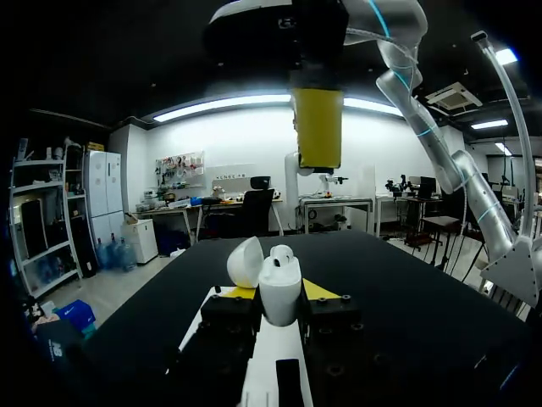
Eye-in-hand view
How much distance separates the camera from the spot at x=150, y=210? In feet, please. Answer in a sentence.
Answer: The camera depth at the spot at x=150, y=210 is 8.0 feet.
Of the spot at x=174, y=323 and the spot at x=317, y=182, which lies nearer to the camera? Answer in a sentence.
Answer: Of the spot at x=174, y=323 and the spot at x=317, y=182, the lower depth value goes to the spot at x=174, y=323.
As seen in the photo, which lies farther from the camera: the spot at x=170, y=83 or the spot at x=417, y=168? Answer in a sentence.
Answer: Out of the spot at x=170, y=83 and the spot at x=417, y=168, the one further from the camera is the spot at x=417, y=168.
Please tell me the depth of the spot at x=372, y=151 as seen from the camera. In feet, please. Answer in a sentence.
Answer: The spot at x=372, y=151 has a depth from the camera of 10.1 feet.
